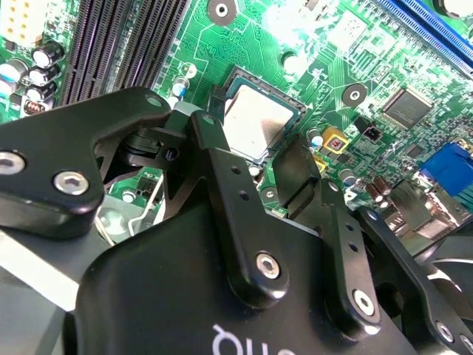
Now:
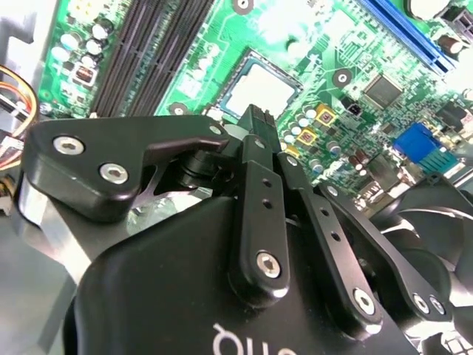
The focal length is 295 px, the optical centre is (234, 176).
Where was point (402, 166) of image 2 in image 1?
[431, 192]
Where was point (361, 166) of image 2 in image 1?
[381, 197]
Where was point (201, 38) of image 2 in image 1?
[173, 57]
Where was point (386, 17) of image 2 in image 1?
[410, 16]
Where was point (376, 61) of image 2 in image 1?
[397, 72]
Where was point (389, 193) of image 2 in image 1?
[419, 231]
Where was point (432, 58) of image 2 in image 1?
[471, 63]
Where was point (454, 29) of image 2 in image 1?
out of view
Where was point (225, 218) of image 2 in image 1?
on the gripper
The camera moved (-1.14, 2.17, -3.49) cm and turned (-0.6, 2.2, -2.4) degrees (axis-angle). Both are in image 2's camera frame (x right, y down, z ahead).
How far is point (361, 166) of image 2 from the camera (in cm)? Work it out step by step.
Same point in image 1: (381, 197)
Lens distortion: small
Without the rotation = (381, 197) rotated by (0.6, -2.2, 2.4) degrees = (366, 199)
Parallax in y = 199 - 166 = 33 px
Pixels from centre = 199 - 176 = 23 px
Depth = (focal length * move down - pixels from centre * move ahead) / parallax = (295 * 2.17 - 23 * (-3.49)) / 33 = (640.15 - (-80.27)) / 33 = 720.42 / 33 = 21.8 cm
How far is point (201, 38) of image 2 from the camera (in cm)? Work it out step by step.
Same point in image 1: (173, 57)
Lens distortion: small
Without the rotation = (173, 57) rotated by (0.6, -2.2, 2.4) degrees = (166, 50)
Parallax in x = 166 - 201 = -35 px
Pixels from centre = 166 - 234 = -68 px
Depth = (focal length * move right - pixels from centre * move ahead) / parallax = (295 * (-1.14) - (-68) * (-3.49)) / (-35) = (-336.3 - 237.32) / (-35) = -573.62 / (-35) = 16.4 cm
